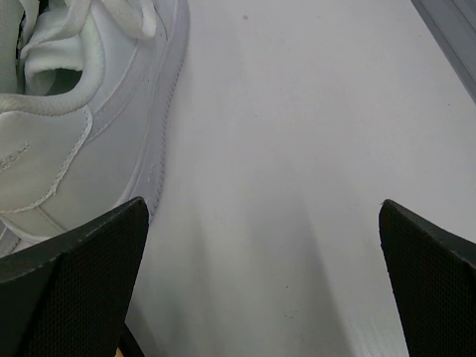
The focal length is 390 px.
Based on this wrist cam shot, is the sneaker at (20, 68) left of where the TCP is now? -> yes
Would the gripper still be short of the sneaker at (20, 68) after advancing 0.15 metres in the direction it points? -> no
